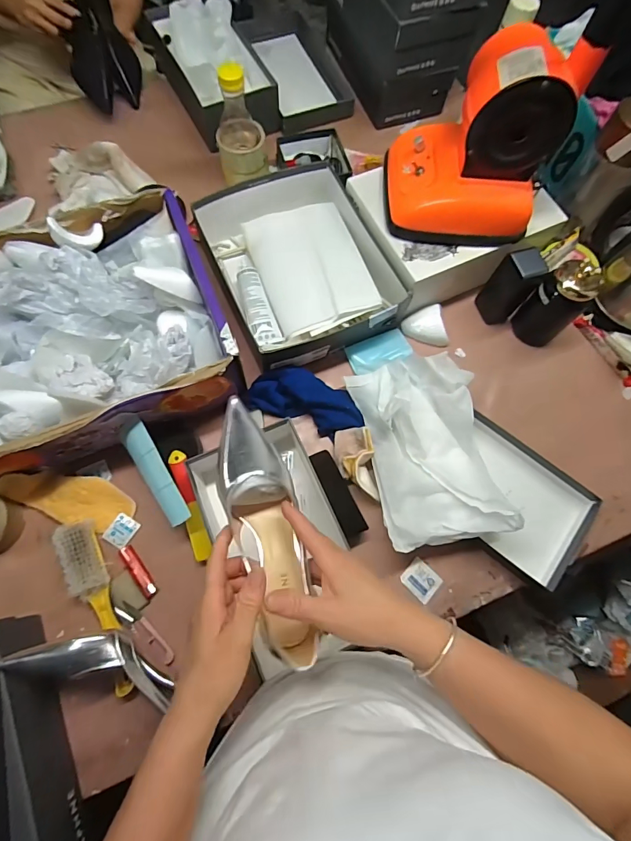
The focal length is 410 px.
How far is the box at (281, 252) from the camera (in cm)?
69.8
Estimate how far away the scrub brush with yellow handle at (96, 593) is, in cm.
54.3
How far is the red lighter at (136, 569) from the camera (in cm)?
57.1
